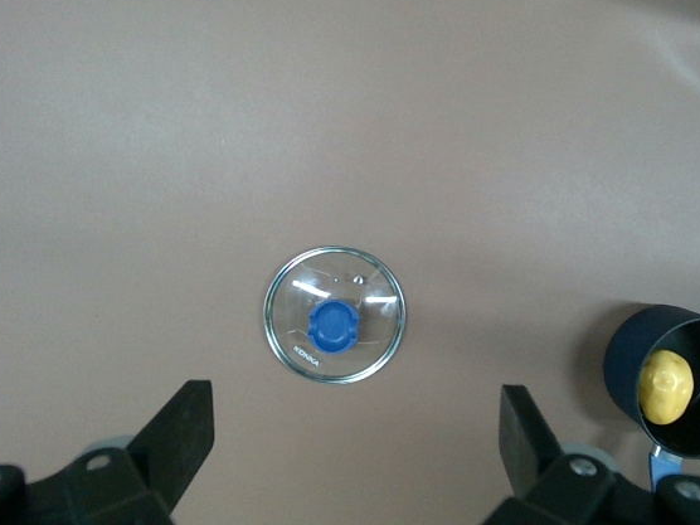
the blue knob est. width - 5 centimetres.
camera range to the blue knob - 55 centimetres.
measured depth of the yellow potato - 59 centimetres.
